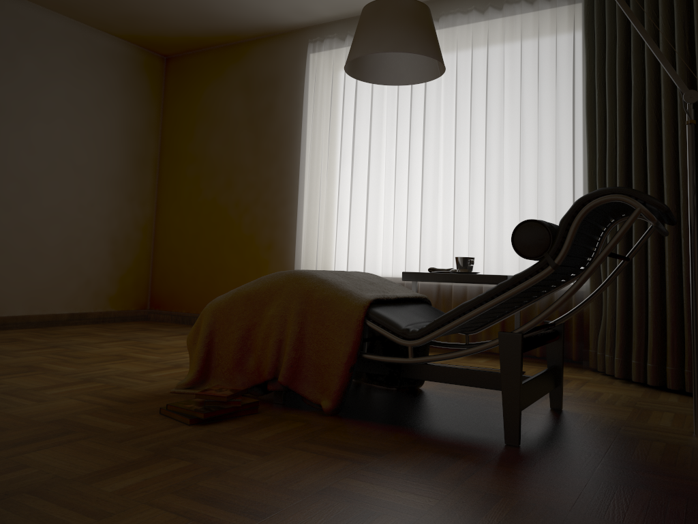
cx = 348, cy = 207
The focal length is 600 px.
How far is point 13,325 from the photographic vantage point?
443cm

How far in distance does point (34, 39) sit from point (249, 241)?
7.42 ft

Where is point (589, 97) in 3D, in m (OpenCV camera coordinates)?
(1.40, -0.64, 3.50)

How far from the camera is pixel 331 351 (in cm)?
219

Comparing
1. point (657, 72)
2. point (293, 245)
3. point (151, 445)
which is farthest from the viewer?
point (293, 245)

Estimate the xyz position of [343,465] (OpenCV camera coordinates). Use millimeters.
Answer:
(-15, 686, 1603)

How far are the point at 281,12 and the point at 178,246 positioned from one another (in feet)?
7.34

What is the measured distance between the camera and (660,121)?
3007 millimetres

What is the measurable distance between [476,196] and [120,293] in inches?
127

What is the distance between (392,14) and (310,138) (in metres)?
2.20

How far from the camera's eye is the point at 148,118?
5.56 m

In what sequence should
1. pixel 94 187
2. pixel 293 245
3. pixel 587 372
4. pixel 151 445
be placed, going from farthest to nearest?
pixel 94 187 > pixel 293 245 > pixel 587 372 > pixel 151 445

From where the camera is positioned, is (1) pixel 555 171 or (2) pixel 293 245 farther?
(2) pixel 293 245

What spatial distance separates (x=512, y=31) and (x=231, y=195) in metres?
2.61

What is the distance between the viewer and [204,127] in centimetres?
538

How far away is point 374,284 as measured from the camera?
2518 mm

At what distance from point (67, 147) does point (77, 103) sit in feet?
1.26

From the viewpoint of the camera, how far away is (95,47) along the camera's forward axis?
5095 mm

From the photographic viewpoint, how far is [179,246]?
17.7 feet

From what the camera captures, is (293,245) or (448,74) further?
(293,245)

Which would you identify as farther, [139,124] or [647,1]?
[139,124]

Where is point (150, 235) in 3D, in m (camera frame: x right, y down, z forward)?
(-1.83, 0.26, 5.55)

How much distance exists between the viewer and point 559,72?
147 inches
